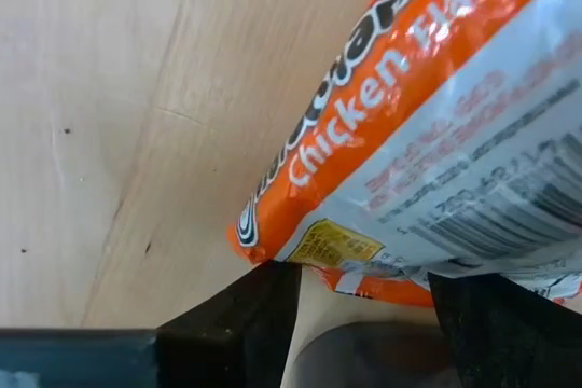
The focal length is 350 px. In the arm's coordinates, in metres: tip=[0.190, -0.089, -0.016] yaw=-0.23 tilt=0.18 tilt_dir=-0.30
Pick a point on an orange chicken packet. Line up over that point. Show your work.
Orange chicken packet: at (435, 140)
Where the gripper would land: (363, 258)
Error right in the image ≈ -0.002 m
Error up in the image ≈ 0.046 m
Image right, in the arm's axes = (cos(yaw), sin(yaw)) = (cos(-0.23), sin(-0.23)) = (0.974, -0.228)
Image up, in the arm's axes = (-sin(yaw), cos(yaw)) = (0.228, 0.974)
Move = error right × image right + error up × image up = -0.002 × (0.974, -0.228) + 0.046 × (0.228, 0.974) = (0.009, 0.045) m
Goal = tip + move = (0.190, -0.089) + (0.009, 0.045) = (0.199, -0.044) m
Length of the move = √(0.009² + 0.045²) = 0.046 m
Lined up before moving (within 0.02 m)? 0.046 ≥ 0.02, so no
